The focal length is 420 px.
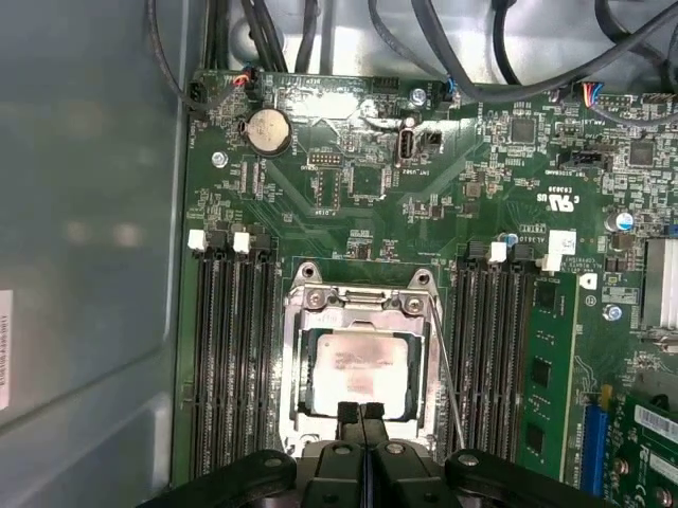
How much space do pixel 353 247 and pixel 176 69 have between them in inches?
4.59

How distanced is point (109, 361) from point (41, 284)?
0.048 metres

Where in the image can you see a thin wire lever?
(447, 370)

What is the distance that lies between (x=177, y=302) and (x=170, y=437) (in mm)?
68

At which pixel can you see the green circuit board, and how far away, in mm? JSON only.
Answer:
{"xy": [350, 202], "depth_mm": 203}

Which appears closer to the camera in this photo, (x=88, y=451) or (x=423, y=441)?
(x=88, y=451)

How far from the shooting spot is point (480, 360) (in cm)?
20.1

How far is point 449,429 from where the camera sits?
202 millimetres

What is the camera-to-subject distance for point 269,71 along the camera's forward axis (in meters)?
0.204

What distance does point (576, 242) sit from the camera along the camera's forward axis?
202 mm

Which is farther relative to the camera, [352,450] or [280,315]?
[280,315]

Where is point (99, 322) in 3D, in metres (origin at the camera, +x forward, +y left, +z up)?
(0.143, 0.081, -0.022)

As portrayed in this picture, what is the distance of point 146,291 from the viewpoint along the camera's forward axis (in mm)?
177

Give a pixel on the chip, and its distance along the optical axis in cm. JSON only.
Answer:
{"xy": [360, 370], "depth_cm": 19.6}

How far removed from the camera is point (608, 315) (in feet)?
0.656

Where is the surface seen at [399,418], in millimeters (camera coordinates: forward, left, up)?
(197, -30, -75)

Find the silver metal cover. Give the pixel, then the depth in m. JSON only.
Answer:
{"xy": [360, 305], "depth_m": 0.198}

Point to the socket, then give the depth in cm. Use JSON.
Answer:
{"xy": [305, 375], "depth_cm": 20.3}

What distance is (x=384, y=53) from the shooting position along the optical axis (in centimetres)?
21.6

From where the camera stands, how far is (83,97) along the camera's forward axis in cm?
12.6

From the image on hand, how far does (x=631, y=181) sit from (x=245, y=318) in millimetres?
198

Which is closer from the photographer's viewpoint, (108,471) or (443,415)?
(108,471)
